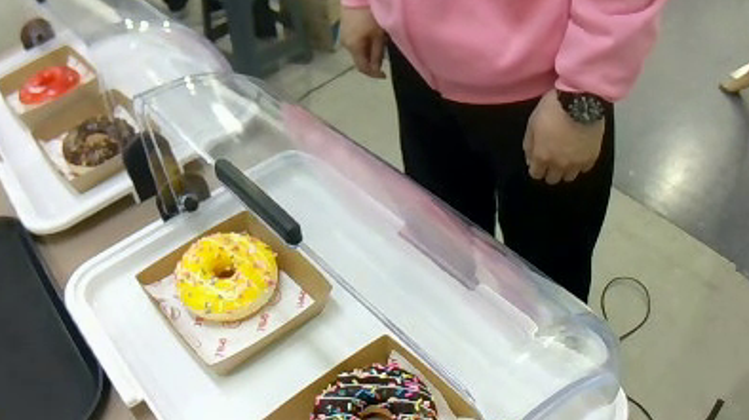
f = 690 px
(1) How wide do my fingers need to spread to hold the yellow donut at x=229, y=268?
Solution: approximately 91mm
